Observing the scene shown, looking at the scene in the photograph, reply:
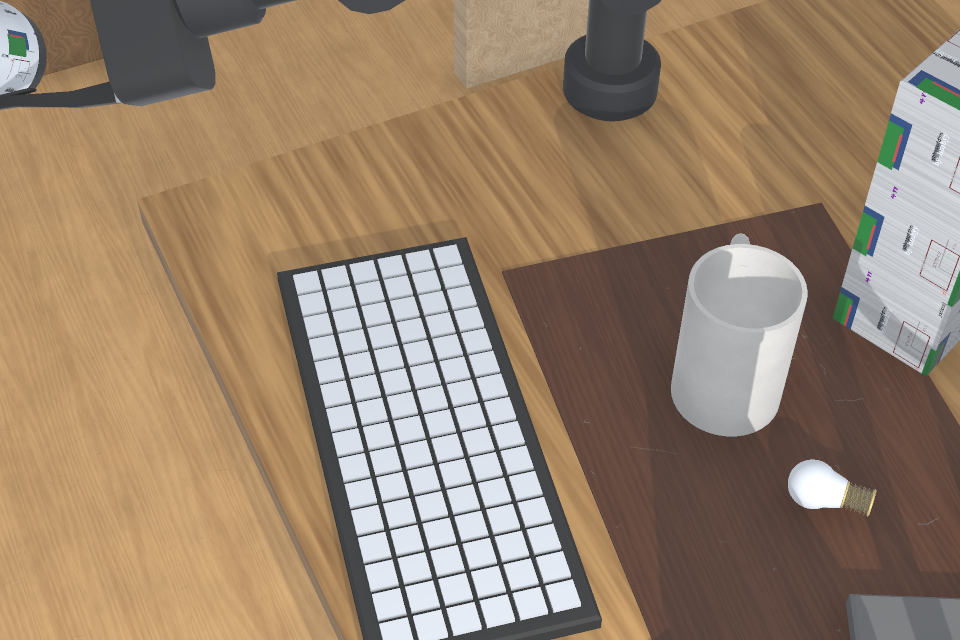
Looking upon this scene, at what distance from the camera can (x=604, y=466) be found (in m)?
0.91

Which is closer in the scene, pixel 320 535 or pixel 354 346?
pixel 320 535

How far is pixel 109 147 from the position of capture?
210.9 cm

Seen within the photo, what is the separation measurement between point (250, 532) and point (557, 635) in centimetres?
92.0

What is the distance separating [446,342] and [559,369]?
0.244 ft

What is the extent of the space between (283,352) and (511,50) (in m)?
1.28

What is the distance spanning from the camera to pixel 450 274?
0.99 meters

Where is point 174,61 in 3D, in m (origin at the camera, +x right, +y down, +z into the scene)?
(-0.178, -0.150, 0.875)

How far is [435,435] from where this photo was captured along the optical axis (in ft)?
2.99

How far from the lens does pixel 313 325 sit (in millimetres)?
964

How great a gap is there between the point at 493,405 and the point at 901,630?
27.0 cm

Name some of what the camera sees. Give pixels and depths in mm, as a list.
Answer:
- bulb (826, 488): 874 mm

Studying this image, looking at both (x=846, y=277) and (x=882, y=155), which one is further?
(x=846, y=277)

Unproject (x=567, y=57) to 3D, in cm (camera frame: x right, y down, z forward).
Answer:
(6.5, -19.4, 111.2)

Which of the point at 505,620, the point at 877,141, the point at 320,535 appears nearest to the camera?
the point at 505,620

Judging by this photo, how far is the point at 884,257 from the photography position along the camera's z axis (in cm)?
92.3

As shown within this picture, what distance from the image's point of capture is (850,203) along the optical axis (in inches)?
41.82

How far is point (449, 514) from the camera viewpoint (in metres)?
0.88
